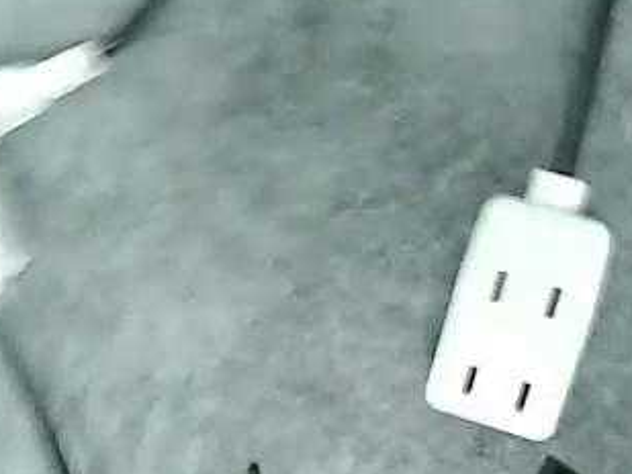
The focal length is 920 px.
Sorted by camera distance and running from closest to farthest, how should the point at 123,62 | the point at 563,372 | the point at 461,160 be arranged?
the point at 563,372 < the point at 461,160 < the point at 123,62

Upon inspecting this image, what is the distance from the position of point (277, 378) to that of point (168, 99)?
75 mm

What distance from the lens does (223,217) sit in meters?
0.235

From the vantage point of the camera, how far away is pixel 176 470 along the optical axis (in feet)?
0.791

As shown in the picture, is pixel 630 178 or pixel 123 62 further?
pixel 123 62

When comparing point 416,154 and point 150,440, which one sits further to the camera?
point 150,440

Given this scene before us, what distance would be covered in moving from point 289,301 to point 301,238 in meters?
0.016

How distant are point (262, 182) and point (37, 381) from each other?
0.083m

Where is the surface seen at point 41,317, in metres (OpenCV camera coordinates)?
(-0.073, 0.022, 0.249)

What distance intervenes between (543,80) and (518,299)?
2.03 inches

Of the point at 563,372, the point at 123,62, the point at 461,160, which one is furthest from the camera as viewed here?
the point at 123,62

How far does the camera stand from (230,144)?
233mm

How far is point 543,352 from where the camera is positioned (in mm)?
197

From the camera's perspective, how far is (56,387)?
24.9cm

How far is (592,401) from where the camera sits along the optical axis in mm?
213

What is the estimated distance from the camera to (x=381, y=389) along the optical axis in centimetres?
22.6

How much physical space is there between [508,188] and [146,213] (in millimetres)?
92

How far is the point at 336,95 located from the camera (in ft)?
0.739

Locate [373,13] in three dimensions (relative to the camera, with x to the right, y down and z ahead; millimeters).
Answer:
(14, -52, 222)

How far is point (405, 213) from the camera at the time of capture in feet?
0.730

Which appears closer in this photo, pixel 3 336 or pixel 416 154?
pixel 416 154

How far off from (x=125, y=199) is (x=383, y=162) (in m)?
0.068

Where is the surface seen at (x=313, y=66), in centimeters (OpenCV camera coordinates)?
(0.0, -4.0, 22.6)
